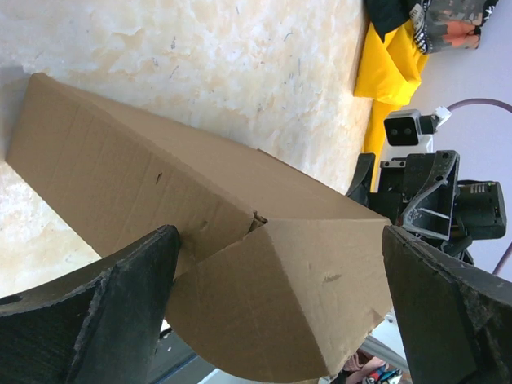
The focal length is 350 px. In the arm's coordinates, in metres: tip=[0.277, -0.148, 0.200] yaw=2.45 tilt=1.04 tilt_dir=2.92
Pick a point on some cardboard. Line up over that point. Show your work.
Cardboard: at (280, 302)
Where the gripper would land: (279, 234)
Gap right in the image ≈ -0.024 m
Gap up in the image ≈ -0.011 m
Image right, in the arm's axes = (cos(yaw), sin(yaw)) = (cos(2.45), sin(2.45)) = (-0.770, 0.638)
Image up, in the arm's axes = (-sin(yaw), cos(yaw)) = (-0.638, -0.770)
Move = gap right × image right + gap up × image up = -0.024 × (-0.770, 0.638) + (-0.011) × (-0.638, -0.770) = (0.025, -0.007) m
New position = tip + move = (0.277, -0.148) + (0.025, -0.007) = (0.302, -0.155) m
Distance to move = √(0.025² + (-0.007)²) = 0.026 m
Lined up already (within 0.02 m)? 0.026 ≥ 0.02, so no
